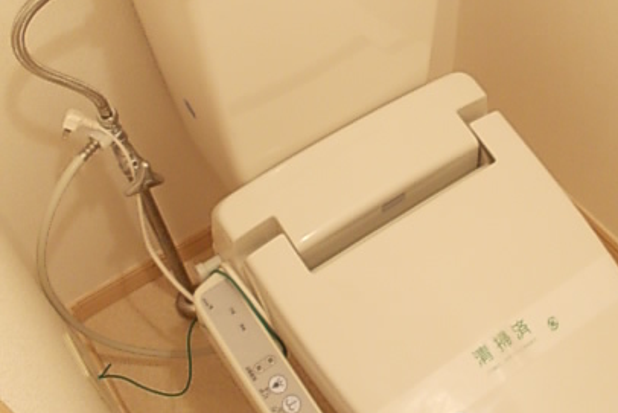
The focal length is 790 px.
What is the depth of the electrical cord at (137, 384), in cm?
104.6
